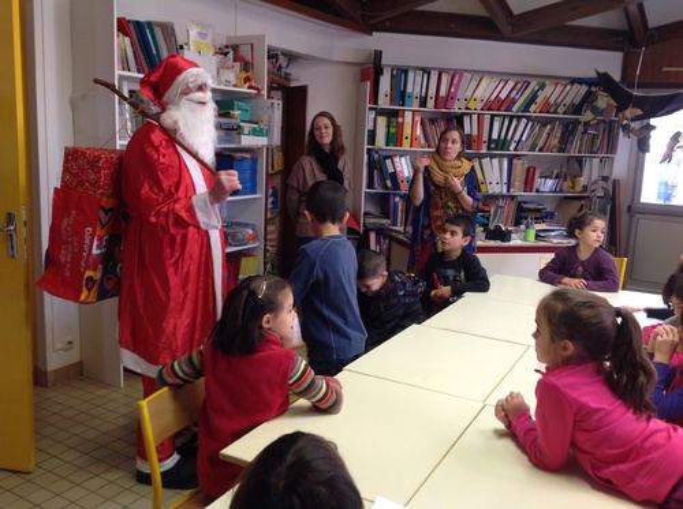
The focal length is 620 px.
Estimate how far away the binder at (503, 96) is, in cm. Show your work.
Edge pixels: (512, 80), (492, 110)
Real span ≈ 31.3 cm
Span in the image = √((512 − 492)² + (110 − 80)²) = 36 px
Depth = focal length × real span / span in the image = 620 × 31.3 / 36 = 539.1 cm
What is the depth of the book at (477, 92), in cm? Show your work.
Edge pixels: (488, 75), (469, 109)
Real span ≈ 32.8 cm
Span in the image = √((488 − 469)² + (109 − 75)²) = 39 px
Depth = focal length × real span / span in the image = 620 × 32.8 / 39 = 521.4 cm
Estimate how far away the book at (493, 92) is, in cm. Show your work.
Edge pixels: (504, 79), (482, 110)
Real span ≈ 32.6 cm
Span in the image = √((504 − 482)² + (110 − 79)²) = 38 px
Depth = focal length × real span / span in the image = 620 × 32.6 / 38 = 531.9 cm
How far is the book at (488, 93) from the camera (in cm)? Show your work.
Edge pixels: (497, 77), (476, 109)
Real span ≈ 32.6 cm
Span in the image = √((497 − 476)² + (109 − 77)²) = 38 px
Depth = focal length × real span / span in the image = 620 × 32.6 / 38 = 531.9 cm
